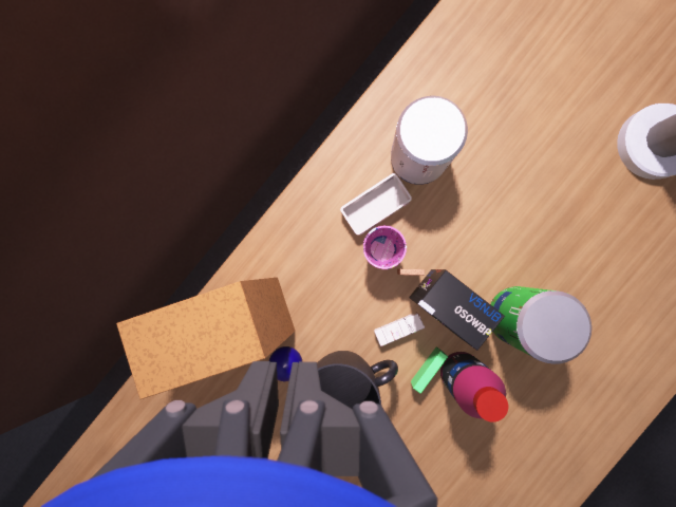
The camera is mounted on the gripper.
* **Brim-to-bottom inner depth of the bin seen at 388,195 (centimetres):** 2.0
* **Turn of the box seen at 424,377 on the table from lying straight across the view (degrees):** 54
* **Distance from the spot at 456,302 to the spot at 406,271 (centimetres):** 7.4
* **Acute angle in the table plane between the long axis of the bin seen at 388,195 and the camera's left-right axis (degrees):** 33
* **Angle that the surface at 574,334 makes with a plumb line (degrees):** 90
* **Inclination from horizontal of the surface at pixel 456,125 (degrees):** 0
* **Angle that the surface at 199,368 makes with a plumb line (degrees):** 90
